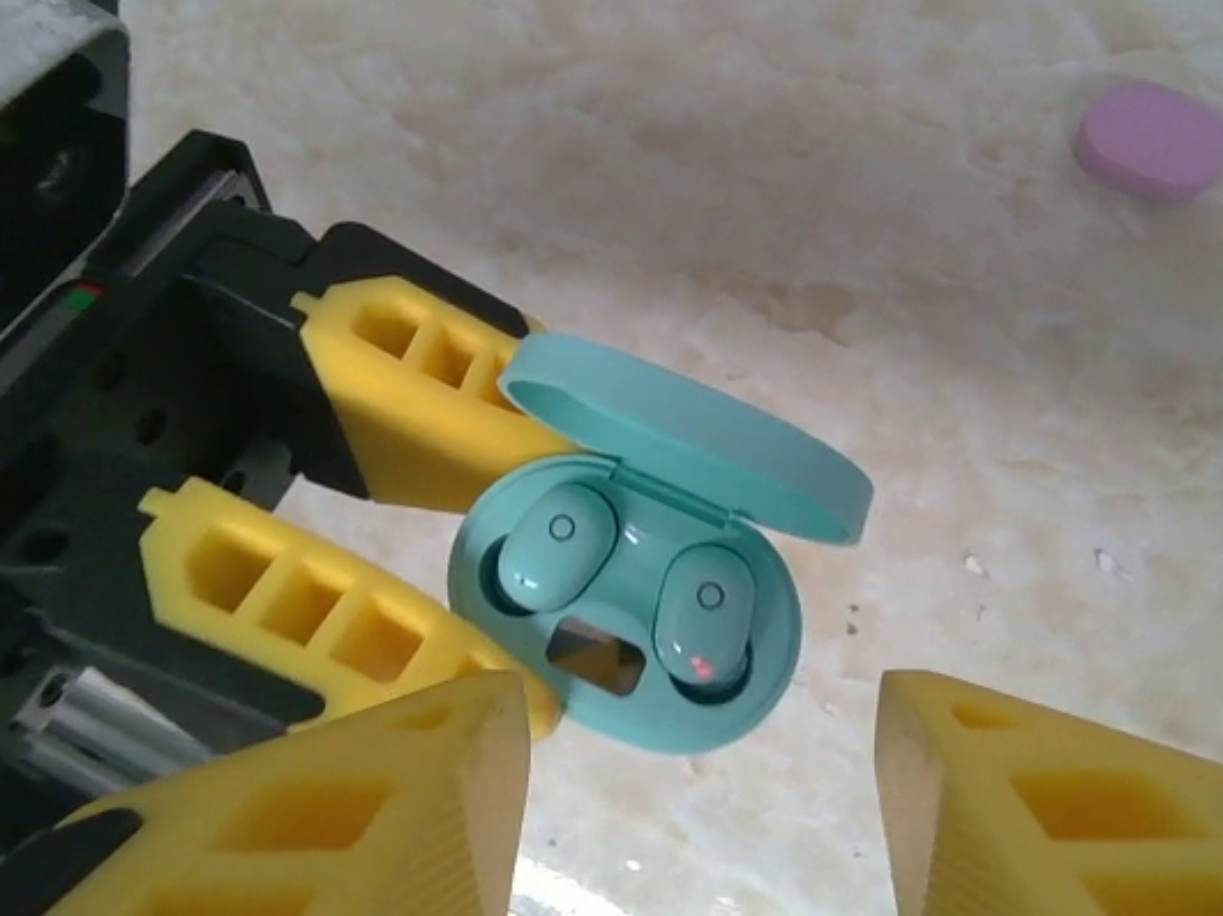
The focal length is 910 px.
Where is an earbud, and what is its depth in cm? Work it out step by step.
Position in the image: (561, 541)
Endpoints: (515, 603), (597, 494)
Apparent size = sqrt((597 - 515)^2 + (603 - 494)^2) = 136 px
Physical size ≈ 2.1 cm
Distance = focal length * physical size / apparent size = 910 * 2.1 / 136 = 14.1 cm
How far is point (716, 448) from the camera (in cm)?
12.3
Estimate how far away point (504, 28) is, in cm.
47.3
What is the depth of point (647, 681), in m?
0.141
